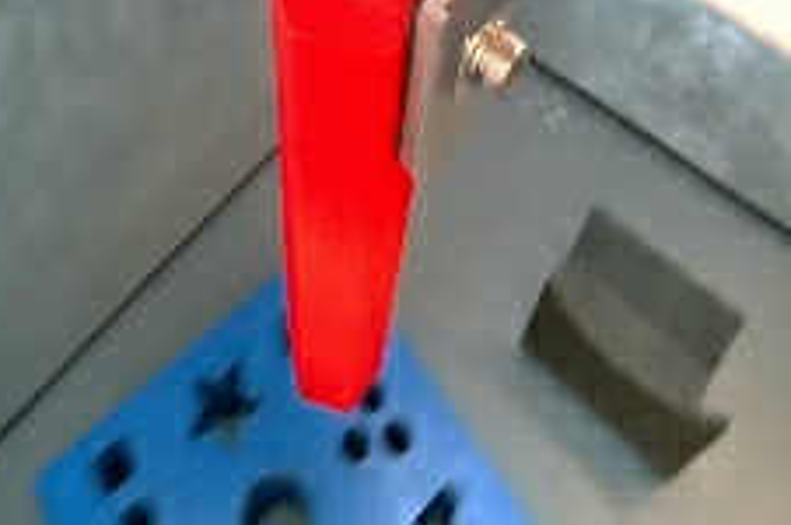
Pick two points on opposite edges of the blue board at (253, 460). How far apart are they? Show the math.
Physical span ≈ 26.6 cm
Edge pixels: (57, 460), (484, 460)
Apparent span = 484 − 57 = 427 px
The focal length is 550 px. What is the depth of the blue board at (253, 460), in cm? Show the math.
Depth = focal length × physical span / apparent span = 550 × 26.6 / 427 = 34.3 cm
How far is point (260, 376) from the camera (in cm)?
36.7
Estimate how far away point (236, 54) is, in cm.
49.6
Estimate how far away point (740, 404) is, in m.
0.41
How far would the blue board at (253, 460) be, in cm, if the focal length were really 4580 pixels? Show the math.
Depth = focal length × physical span / apparent span = 4580 × 26.6 / 427 = 285.3 cm
